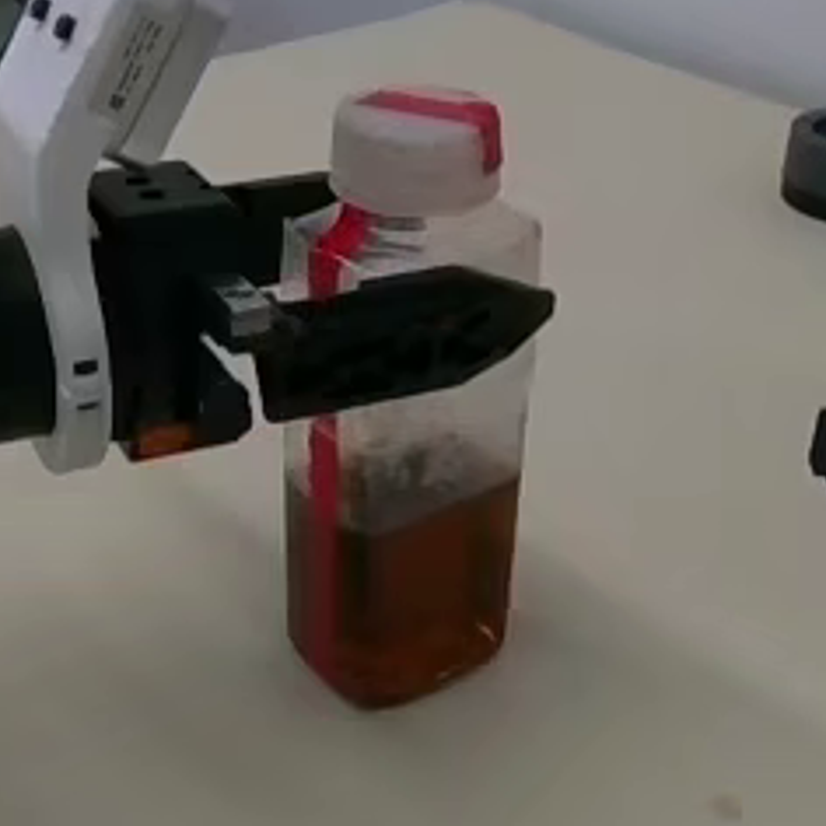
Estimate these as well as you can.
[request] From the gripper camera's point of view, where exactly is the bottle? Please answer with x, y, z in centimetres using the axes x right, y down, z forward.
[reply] (4.2, 3.7, 32.6)
